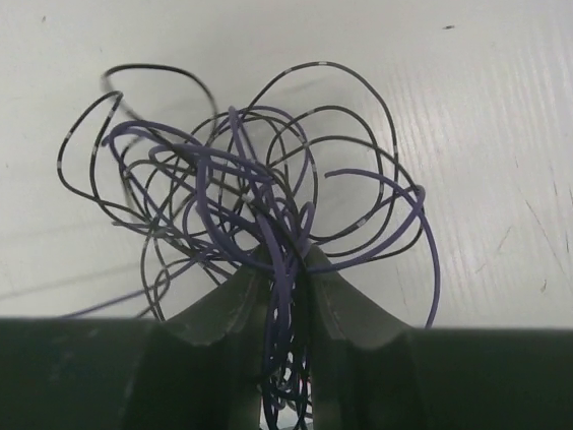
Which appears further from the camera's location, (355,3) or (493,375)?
(355,3)

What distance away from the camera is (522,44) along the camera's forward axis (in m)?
0.193

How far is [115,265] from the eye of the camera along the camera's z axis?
233 mm

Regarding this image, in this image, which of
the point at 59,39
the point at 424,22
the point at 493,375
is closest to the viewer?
the point at 493,375

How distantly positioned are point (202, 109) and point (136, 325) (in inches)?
7.70

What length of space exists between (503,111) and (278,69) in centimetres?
11.7

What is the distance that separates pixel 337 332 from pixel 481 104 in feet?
0.570

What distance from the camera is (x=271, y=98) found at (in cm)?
21.0

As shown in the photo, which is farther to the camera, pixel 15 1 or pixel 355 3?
pixel 15 1

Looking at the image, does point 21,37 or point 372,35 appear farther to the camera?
point 21,37

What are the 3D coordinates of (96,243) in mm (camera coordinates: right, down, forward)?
(-112, 17, 233)

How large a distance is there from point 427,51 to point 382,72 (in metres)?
0.024

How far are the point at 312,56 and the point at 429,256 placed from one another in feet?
0.403

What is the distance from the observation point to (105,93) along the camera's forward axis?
220 millimetres

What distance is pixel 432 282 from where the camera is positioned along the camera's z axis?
21.5cm

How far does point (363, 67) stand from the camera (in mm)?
203

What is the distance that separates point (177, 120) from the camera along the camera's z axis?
21.7cm

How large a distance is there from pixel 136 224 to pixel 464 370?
0.222 m

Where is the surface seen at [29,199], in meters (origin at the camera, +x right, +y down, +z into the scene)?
(-0.152, -0.009, 0.234)

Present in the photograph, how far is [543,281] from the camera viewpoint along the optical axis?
20.8cm

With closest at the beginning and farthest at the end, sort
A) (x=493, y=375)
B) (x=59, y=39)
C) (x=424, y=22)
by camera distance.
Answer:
(x=493, y=375) → (x=424, y=22) → (x=59, y=39)

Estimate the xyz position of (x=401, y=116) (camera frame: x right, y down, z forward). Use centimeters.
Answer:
(6.0, -5.1, 20.4)

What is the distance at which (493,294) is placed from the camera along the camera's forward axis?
0.696 ft
